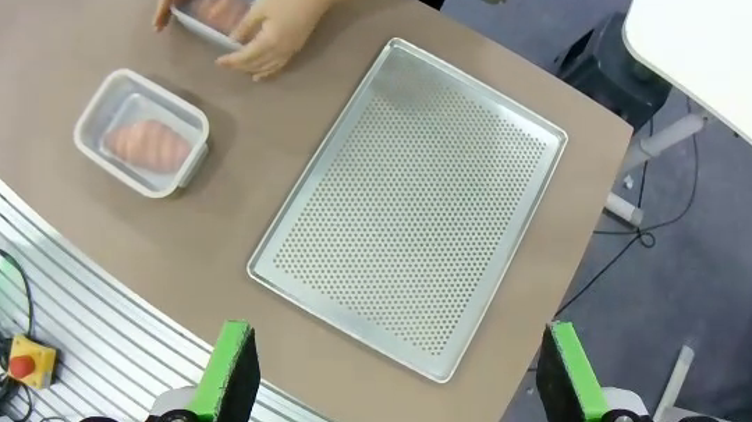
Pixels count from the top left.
Operator: Is the breadth of the perforated metal tray located at 397,231 smaller than 20 centimetres? (yes/no)
Robot: no
Operator: Judging from the image, how far is the golden croissant located at 146,144 from the perforated metal tray located at 397,231?
Robot: 37.2 centimetres
Operator: Can you tell how far the perforated metal tray located at 397,231 is from the camera?
Robot: 67.9 centimetres
